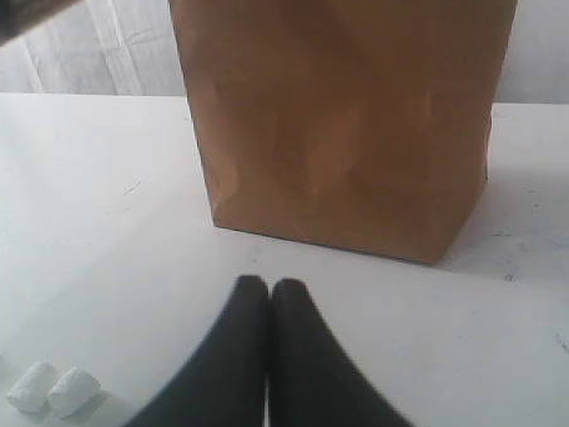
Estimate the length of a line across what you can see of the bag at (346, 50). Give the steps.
Physical size: about 25.2 cm
Edges: (172, 20), (499, 78)
Apparent size = sqrt((499 - 172)^2 + (78 - 20)^2) = 332 px
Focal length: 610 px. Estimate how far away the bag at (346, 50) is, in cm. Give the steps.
Distance from the camera = focal length * physical size / apparent size = 610 * 25.2 / 332 = 46.3 cm
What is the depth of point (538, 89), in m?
0.762
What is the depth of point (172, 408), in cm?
7.3
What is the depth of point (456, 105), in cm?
41.7
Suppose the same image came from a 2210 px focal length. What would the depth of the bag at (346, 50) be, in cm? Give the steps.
Distance from the camera = focal length * physical size / apparent size = 2210 * 25.2 / 332 = 167.7 cm
